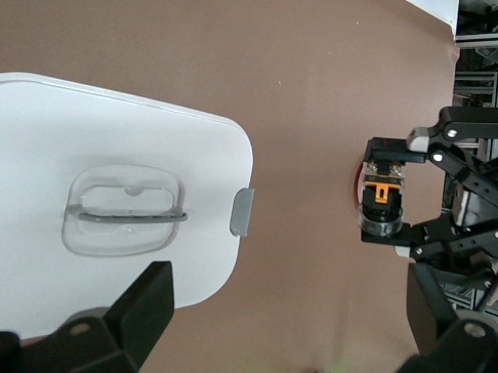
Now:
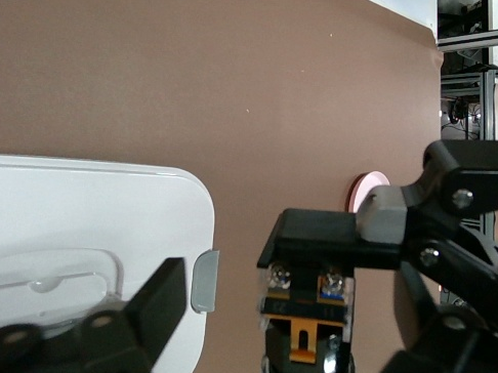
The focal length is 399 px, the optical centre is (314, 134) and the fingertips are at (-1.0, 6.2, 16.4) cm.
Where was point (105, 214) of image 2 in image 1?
[175, 145]
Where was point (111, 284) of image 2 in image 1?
[175, 199]
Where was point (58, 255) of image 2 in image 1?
[142, 171]
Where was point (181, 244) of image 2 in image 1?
[227, 178]
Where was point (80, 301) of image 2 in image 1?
[154, 207]
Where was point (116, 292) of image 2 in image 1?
[178, 206]
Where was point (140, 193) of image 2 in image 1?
[201, 133]
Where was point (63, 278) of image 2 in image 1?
[144, 188]
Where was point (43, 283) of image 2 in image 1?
[132, 189]
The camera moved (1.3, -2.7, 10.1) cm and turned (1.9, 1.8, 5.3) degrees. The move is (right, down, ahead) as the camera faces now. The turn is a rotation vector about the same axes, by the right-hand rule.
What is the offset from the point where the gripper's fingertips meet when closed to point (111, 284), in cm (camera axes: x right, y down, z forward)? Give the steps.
Match in image 1: (175, 199)
Lens distortion: small
Corrected for the turn = (175, 199) rotated by (-1.9, -1.8, -5.3) degrees = (167, 227)
Disparity in y = 227 − 284 = -57 px
Pixels from centre = 227 − 134 = 93 px
Depth = (focal length × move down − pixels from centre × move ahead) / disparity = (399 × (-2.7) − 93 × 10.1) / (-57) = (-1077.3 − 939.3) / (-57) = -2016.6 / (-57) = 35.4 cm
Right of the camera ≈ -18.3 cm
Down from the camera ≈ 13.5 cm
From the fingertips = (right, down, depth) − fingertips = (-18.3, 13.5, 35.4) − (-1.0, 6.2, 16.4) = (-17.3, 7.3, 19.0) cm
Between the fingers? no
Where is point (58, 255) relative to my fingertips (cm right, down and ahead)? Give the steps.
Match in image 1: (142, 171)
Lens distortion: small
Corrected for the turn = (142, 171) rotated by (-1.9, -1.8, -5.3) degrees = (131, 202)
Disparity in x = 131 − 58 = 73 px
Pixels from centre = 131 − 314 = -183 px
Depth = (focal length × move right − pixels from centre × move ahead) / disparity = (399 × 1.3 − (-183) × 10.1) / 73 = (518.7 − (-1848.3)) / 73 = 2367 / 73 = 32.4 cm
Right of the camera ≈ -21.0 cm
Down from the camera ≈ 10.0 cm
From the fingertips = (right, down, depth) − fingertips = (-21.0, 10.0, 32.4) − (-1.0, 6.2, 16.4) = (-20.0, 3.8, 16.0) cm
Between the fingers? no
